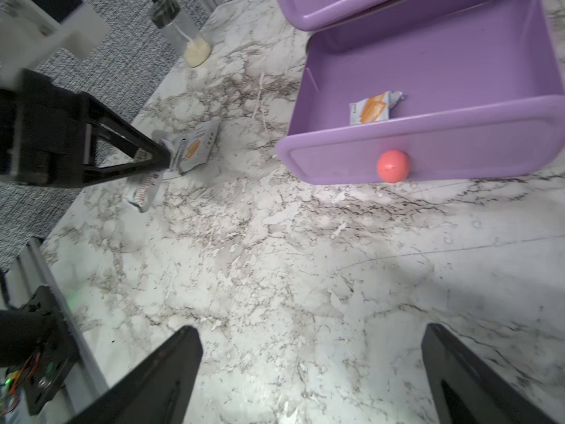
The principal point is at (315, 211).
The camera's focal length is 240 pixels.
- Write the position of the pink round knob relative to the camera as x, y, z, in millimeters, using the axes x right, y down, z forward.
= (62, -30, 175)
